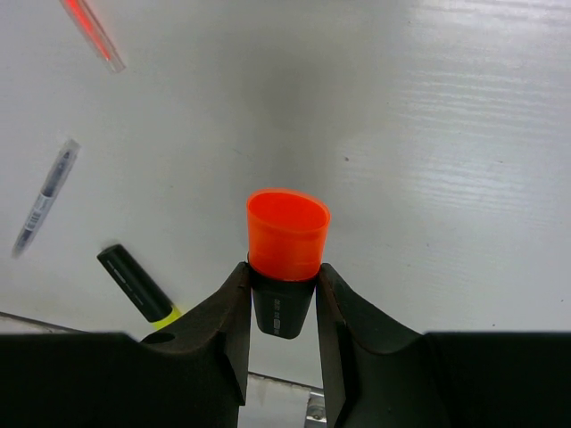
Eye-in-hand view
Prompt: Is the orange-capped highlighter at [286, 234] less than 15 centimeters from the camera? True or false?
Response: True

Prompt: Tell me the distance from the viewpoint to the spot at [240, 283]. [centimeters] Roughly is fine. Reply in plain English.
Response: The spot at [240, 283] is at a depth of 12 centimeters.

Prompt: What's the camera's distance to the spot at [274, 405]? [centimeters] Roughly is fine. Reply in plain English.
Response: Relative to the camera, the spot at [274, 405] sits at a depth of 35 centimeters.

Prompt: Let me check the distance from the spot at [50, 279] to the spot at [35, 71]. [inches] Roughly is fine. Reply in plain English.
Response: The distance of the spot at [50, 279] from the spot at [35, 71] is about 8 inches.

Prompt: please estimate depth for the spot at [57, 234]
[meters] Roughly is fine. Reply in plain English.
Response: The z-distance from the camera to the spot at [57, 234] is 0.29 meters.

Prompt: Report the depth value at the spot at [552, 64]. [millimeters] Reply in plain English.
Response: The range from the camera to the spot at [552, 64] is 154 millimeters.

